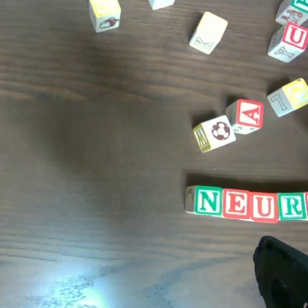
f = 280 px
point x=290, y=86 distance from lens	34 centimeters
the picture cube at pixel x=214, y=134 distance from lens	31 centimeters
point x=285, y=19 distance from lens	38 centimeters
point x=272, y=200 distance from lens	31 centimeters
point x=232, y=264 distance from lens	32 centimeters
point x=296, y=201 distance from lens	31 centimeters
